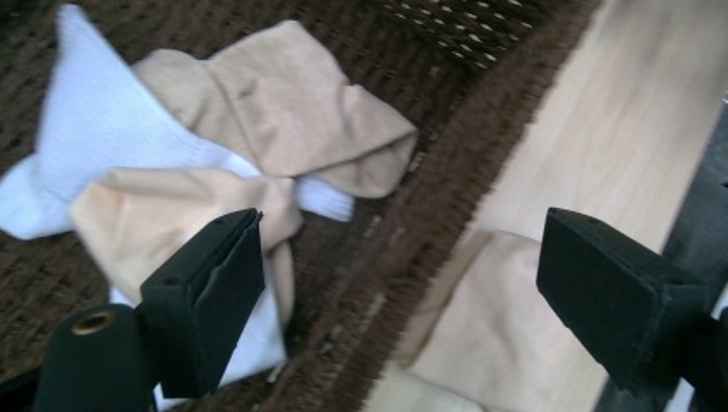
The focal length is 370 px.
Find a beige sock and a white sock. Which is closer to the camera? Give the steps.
Beige sock: pixel (284, 110), depth ~ 20.7 cm
White sock: pixel (95, 129), depth ~ 17.7 cm
Comparison: 17.7 < 20.7
Closer to the camera: white sock
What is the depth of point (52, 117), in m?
0.175
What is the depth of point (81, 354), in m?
0.054
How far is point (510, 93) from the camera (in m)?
0.146
